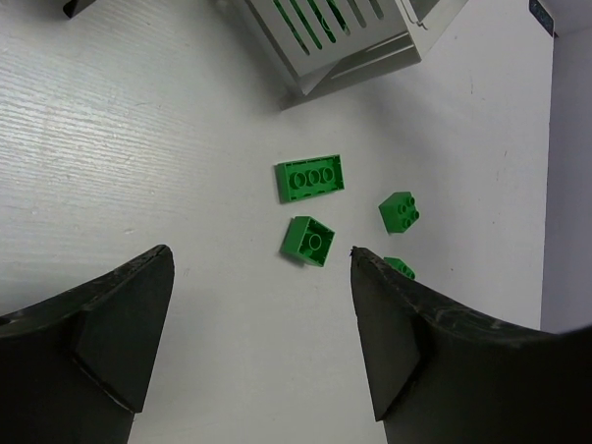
fingertips to the square green brick at x=398, y=210: 27 centimeters
fingertip-to-small green block at x=308, y=238 lateral offset: Right: 3 centimeters
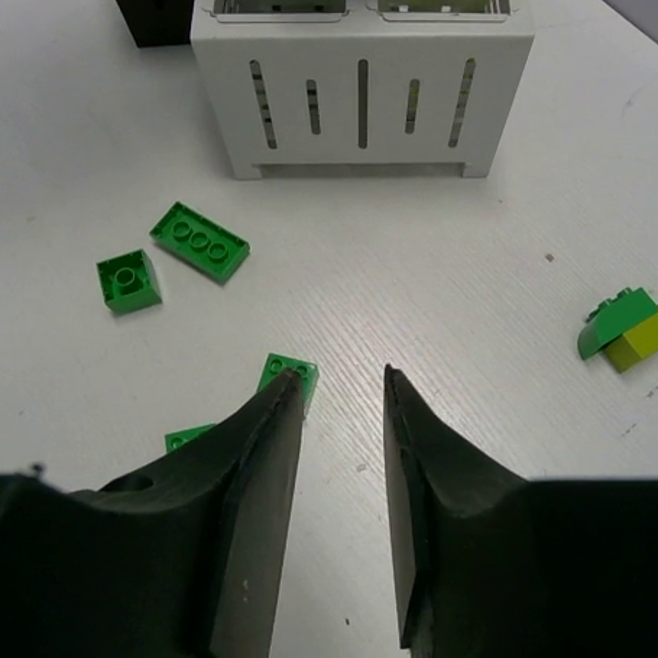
fingertips to the small green brick at x=126, y=275: 28 centimeters
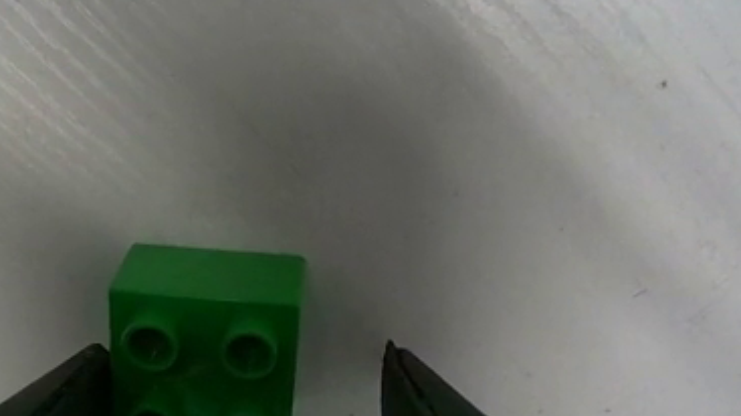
fingertips to the small green block at x=202, y=320: 2 centimeters
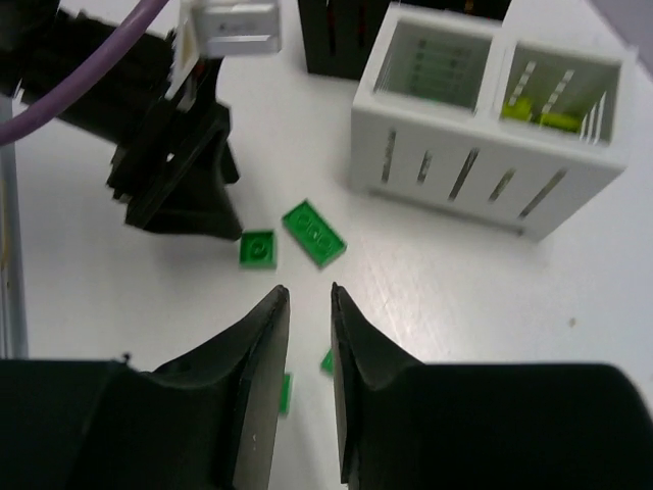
fingertips to the black container at x=339, y=28: 34 centimeters
